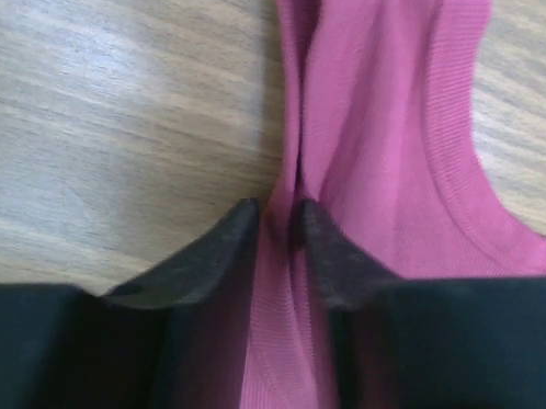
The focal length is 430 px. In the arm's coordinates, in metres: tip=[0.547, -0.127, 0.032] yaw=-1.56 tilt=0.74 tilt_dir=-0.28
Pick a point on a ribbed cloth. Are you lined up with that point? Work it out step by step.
Ribbed cloth: at (385, 7)
Where the gripper would land, going straight down: (276, 202)
Offset right in the picture ≈ 0.036 m
Offset up in the picture ≈ 0.067 m
Picture right, in the arm's axes = (cos(yaw), sin(yaw)) = (cos(-1.56), sin(-1.56)) = (0.011, -1.000)
Picture up, in the arm's axes = (-sin(yaw), cos(yaw)) = (1.000, 0.011)
Move = offset right × picture right + offset up × picture up = 0.036 × (0.011, -1.000) + 0.067 × (1.000, 0.011) = (0.067, -0.035) m
Goal = tip + move = (0.547, -0.127) + (0.067, -0.035) = (0.614, -0.162) m
Length of the move = √(0.067² + (-0.035)²) = 0.076 m
Lined up (within 0.02 m)? 0.076 ≥ 0.02, so no
